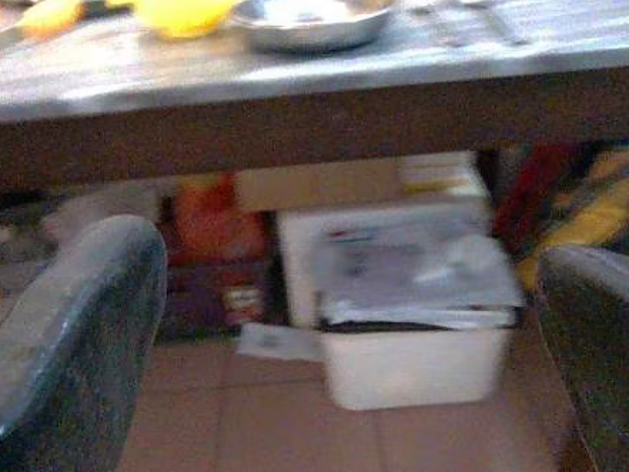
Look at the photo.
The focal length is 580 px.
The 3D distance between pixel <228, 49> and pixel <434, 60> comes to 18.3cm.
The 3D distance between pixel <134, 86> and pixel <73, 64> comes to 11.8cm.
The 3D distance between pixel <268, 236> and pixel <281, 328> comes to 20.1cm.
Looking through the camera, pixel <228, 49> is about 51.2cm away.
